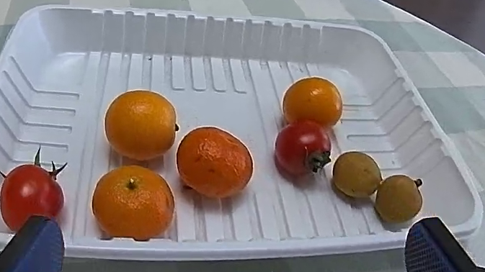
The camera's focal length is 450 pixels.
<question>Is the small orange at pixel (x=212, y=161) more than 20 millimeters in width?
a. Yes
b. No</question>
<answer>a. Yes</answer>
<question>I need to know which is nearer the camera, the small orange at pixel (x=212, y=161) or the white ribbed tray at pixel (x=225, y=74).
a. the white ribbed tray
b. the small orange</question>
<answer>b. the small orange</answer>
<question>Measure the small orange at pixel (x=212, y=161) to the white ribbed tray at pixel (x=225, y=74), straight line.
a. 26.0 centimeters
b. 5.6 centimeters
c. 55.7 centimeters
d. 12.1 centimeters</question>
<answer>d. 12.1 centimeters</answer>
